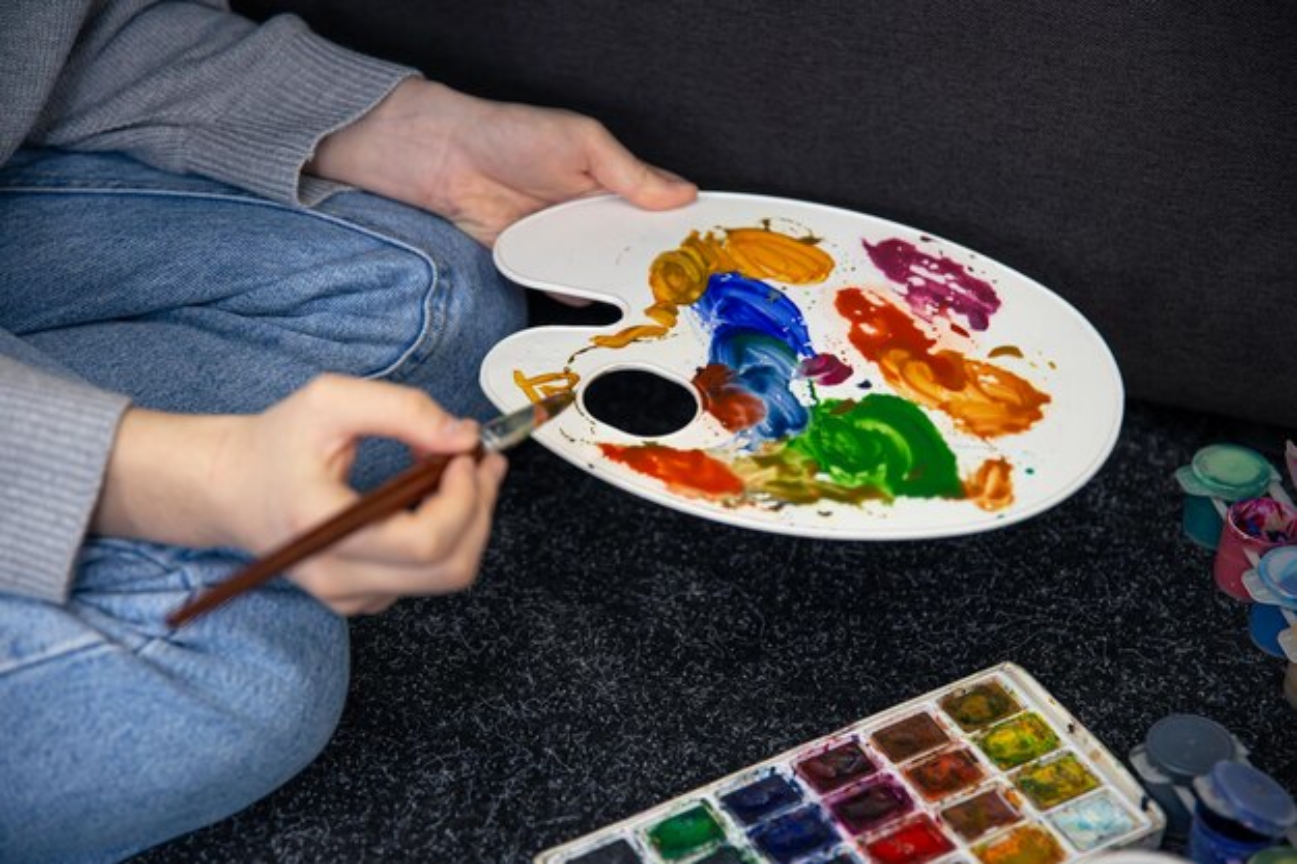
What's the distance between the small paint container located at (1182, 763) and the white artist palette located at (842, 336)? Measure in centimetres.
Roughly 20.0 cm in a straight line.
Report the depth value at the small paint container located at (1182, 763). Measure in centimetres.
Estimated at 77.6 cm.
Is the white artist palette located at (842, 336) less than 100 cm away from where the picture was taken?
yes
